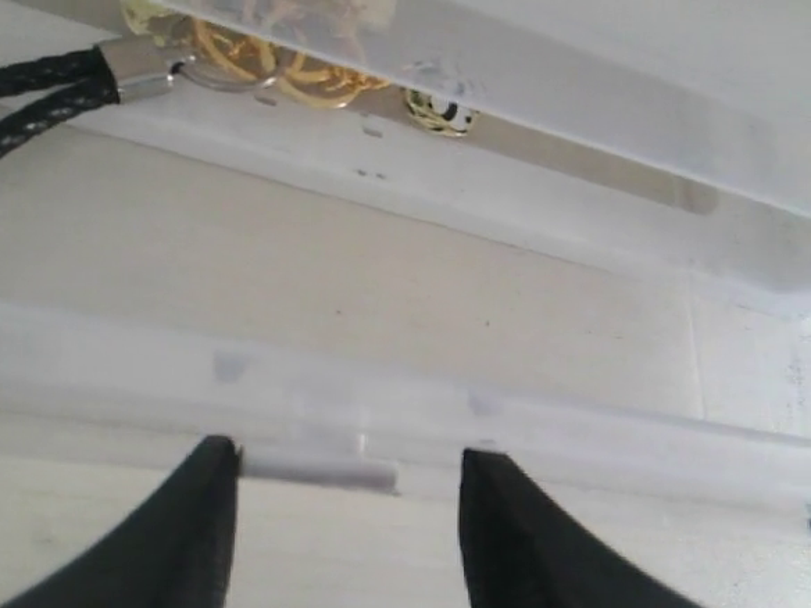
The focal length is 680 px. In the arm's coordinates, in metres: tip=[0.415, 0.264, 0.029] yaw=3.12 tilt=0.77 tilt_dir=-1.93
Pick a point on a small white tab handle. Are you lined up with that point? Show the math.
Small white tab handle: pixel (318, 474)
Where the gripper would land, going straight down: (303, 503)
Gap right in the picture ≈ 0.004 m
Gap up in the picture ≈ 0.007 m
Picture right, in the arm's axes = (cos(yaw), sin(yaw)) = (cos(3.12), sin(3.12)) = (-1.000, 0.022)
Picture up, in the arm's axes = (-sin(yaw), cos(yaw)) = (-0.022, -1.000)
Move = gap right · picture right + gap up · picture up = 0.004 · (-1.000, 0.022) + 0.007 · (-0.022, -1.000) = (-0.004, -0.007) m
Goal = tip + move = (0.415, 0.264) + (-0.004, -0.007) = (0.411, 0.257) m
Length of the move = √((-0.004)² + (-0.007)²) = 0.008 m
Lined up (within 0.02 m)? 0.008 < 0.02, so yes
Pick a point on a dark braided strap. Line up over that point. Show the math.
Dark braided strap: pixel (31, 122)
Where the gripper would land, going straight down: (303, 503)
Gap right in the picture ≈ -0.069 m
Gap up in the picture ≈ 0.081 m
Picture right, in the arm's axes = (cos(yaw), sin(yaw)) = (cos(3.12), sin(3.12)) = (-1.000, 0.022)
Picture up, in the arm's axes = (-sin(yaw), cos(yaw)) = (-0.022, -1.000)
Move = gap right · picture right + gap up · picture up = -0.069 · (-1.000, 0.022) + 0.081 · (-0.022, -1.000) = (0.067, -0.083) m
Goal = tip + move = (0.415, 0.264) + (0.067, -0.083) = (0.482, 0.181) m
Length of the move = √(0.067² + (-0.083)²) = 0.107 m
Lined up to begin with (within 0.02 m)? 0.107 ≥ 0.02, so no
